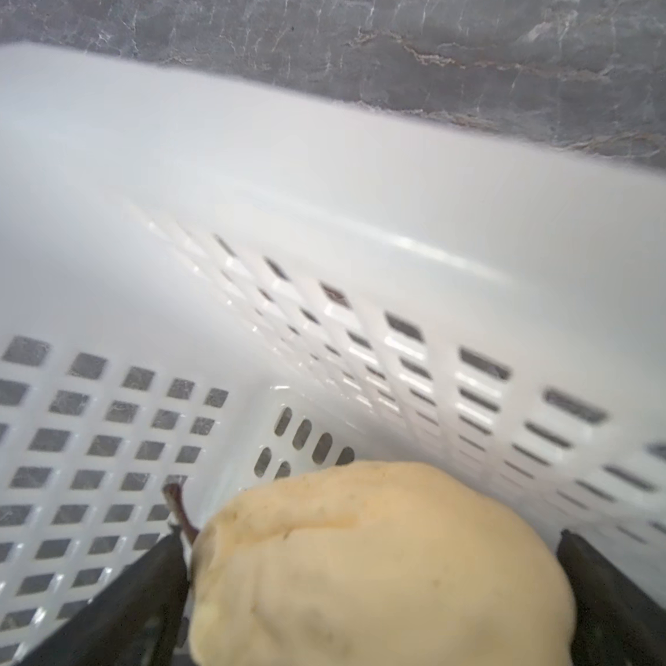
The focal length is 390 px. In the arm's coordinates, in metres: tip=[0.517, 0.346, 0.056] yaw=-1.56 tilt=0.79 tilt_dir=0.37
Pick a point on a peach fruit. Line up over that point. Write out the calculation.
Peach fruit: pixel (373, 589)
Going straight down, the gripper lands at: (365, 556)
Offset right in the image ≈ 0.010 m
Offset up in the image ≈ 0.002 m
Image right, in the arm's axes = (cos(yaw), sin(yaw)) = (cos(-1.56), sin(-1.56)) = (0.011, -1.000)
Image up, in the arm's axes = (-sin(yaw), cos(yaw)) = (1.000, 0.011)
Move = offset right × image right + offset up × image up = 0.010 × (0.011, -1.000) + 0.002 × (1.000, 0.011) = (0.002, -0.010) m
New position = tip + move = (0.517, 0.346) + (0.002, -0.010) = (0.519, 0.336) m
Distance to move = √(0.002² + (-0.010)²) = 0.010 m
Lined up already (within 0.02 m)? 0.010 < 0.02, so yes
